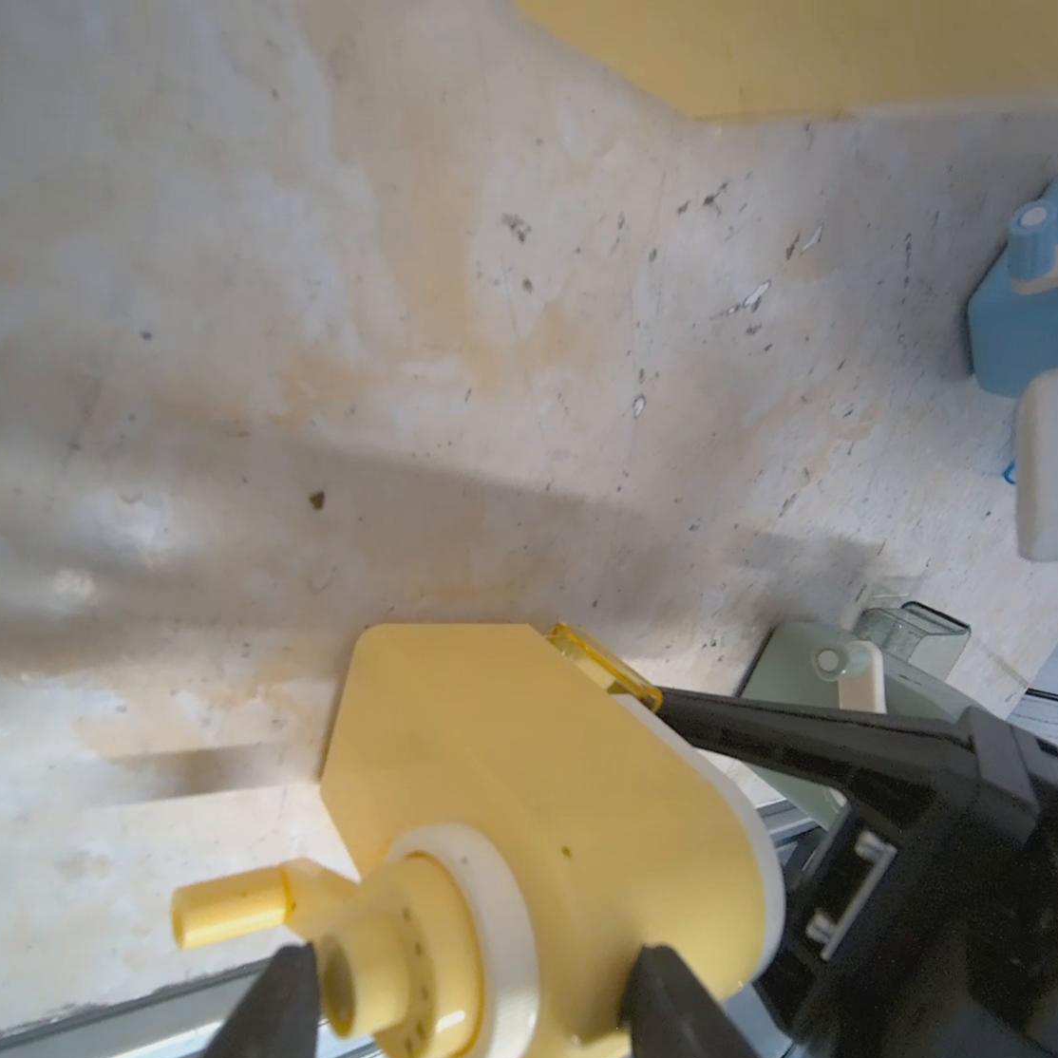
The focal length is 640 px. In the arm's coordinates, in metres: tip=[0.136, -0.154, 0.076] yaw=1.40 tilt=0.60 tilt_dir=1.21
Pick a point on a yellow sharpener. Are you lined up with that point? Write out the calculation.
Yellow sharpener: pixel (509, 769)
Where the gripper would land if lowered straight down: (445, 948)
Offset right in the picture ≈ 0.021 m
Offset up in the picture ≈ 0.013 m
Picture right, in the arm's axes = (cos(yaw), sin(yaw)) = (cos(1.40), sin(1.40)) = (0.170, 0.985)
Picture up, in the arm's axes = (-sin(yaw), cos(yaw)) = (-0.985, 0.170)
Move = offset right × picture right + offset up × picture up = 0.021 × (0.170, 0.985) + 0.013 × (-0.985, 0.170) = (-0.009, 0.023) m
Target = tip + move = (0.136, -0.154) + (-0.009, 0.023) = (0.127, -0.131) m
Distance to move = √((-0.009)² + 0.023²) = 0.025 m
Lined up (within 0.02 m)? 0.025 ≥ 0.02, so no
